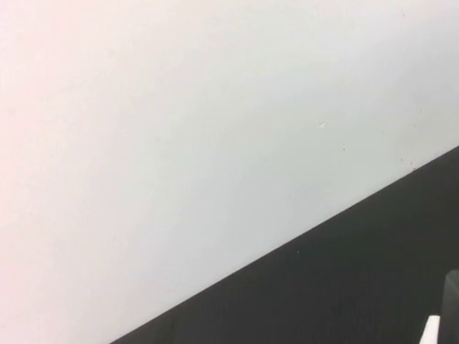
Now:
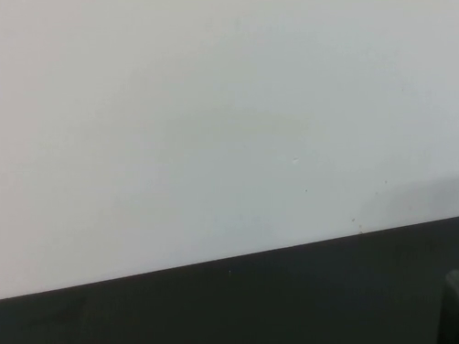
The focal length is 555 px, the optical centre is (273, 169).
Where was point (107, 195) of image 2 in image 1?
[159, 221]
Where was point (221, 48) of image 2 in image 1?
[210, 45]
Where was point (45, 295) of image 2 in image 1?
[140, 331]
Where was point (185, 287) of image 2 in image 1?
[262, 281]
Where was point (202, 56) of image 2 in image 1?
[195, 60]
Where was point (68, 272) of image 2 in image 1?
[152, 302]
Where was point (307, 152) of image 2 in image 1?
[331, 112]
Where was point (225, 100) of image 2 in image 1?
[233, 93]
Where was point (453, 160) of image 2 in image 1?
out of view
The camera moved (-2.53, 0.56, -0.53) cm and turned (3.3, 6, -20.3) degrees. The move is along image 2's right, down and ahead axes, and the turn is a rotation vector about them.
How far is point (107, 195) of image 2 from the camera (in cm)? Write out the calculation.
Match in image 1: (159, 221)
Lens distortion: small
With the camera's turn undone = (159, 221) rotated by (-3.3, -6, 20.3) degrees = (80, 200)
Shift in x = 80 - 107 = -27 px
Pixels from centre = 80 - 273 = -193 px
Depth = (focal length * move right - pixels from centre * move ahead) / shift = (555 * (-2.53) - (-193) * (-0.53)) / (-27) = (-1404.15 - 102.29) / (-27) = -1506.44 / (-27) = 55.8 cm
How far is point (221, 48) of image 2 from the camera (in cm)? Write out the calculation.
Match in image 1: (210, 45)
Lens distortion: small
With the camera's turn undone = (210, 45) rotated by (-3.3, -6, 20.3) degrees = (194, 52)
Shift in x = 194 - 221 = -27 px
Pixels from centre = 194 - 273 = -79 px
Depth = (focal length * move right - pixels from centre * move ahead) / shift = (555 * (-2.53) - (-79) * (-0.53)) / (-27) = (-1404.15 - 41.87) / (-27) = -1446.02 / (-27) = 53.6 cm
